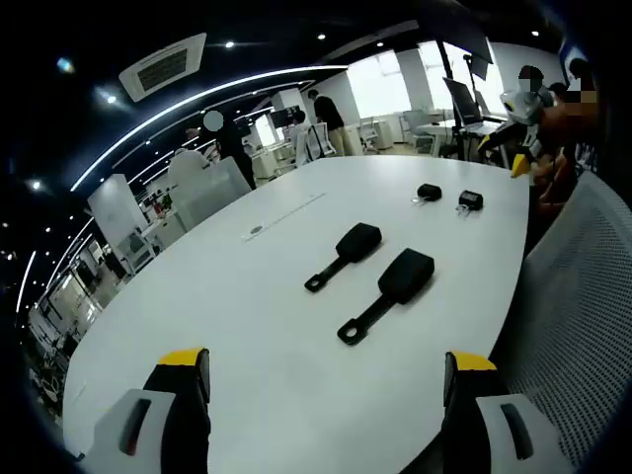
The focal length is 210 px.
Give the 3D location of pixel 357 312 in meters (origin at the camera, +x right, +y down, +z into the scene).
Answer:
(0.040, 0.078, 0.263)

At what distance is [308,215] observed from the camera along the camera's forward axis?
55.1 cm

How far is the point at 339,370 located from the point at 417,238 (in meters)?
0.251

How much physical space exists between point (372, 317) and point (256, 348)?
0.166 meters

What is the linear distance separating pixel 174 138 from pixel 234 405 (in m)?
6.583

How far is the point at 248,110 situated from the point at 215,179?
574.2cm

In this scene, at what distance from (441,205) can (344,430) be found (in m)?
0.437

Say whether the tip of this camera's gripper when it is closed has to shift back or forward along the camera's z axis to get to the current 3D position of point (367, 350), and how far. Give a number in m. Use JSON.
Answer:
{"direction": "forward", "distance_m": 0.100}

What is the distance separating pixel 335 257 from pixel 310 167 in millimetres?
864

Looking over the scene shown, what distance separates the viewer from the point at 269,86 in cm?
424.6

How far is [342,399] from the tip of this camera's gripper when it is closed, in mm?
112

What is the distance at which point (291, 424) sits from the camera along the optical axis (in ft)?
0.539

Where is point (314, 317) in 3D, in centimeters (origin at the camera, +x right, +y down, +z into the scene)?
(-1.7, 9.0, 27.9)

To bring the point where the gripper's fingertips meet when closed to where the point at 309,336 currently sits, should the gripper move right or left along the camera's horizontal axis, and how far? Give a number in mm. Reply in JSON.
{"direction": "left", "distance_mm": 26}

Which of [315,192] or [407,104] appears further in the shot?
[407,104]

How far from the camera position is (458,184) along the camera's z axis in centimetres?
45.7

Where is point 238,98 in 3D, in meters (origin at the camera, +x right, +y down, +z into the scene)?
(-2.426, -4.220, 4.210)

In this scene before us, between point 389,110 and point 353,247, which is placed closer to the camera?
point 353,247

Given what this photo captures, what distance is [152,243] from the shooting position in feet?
6.833

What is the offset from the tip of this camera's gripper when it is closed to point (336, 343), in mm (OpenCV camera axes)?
(8, 51, 120)

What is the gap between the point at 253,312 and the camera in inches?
12.66

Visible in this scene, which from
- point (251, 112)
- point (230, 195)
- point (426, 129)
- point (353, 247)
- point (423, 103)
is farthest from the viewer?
point (251, 112)

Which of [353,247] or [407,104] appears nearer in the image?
[353,247]

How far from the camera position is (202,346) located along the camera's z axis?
0.286 metres

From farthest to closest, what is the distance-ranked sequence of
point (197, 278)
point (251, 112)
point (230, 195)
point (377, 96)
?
1. point (251, 112)
2. point (377, 96)
3. point (230, 195)
4. point (197, 278)

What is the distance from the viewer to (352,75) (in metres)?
3.752

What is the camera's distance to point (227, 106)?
14.305 feet
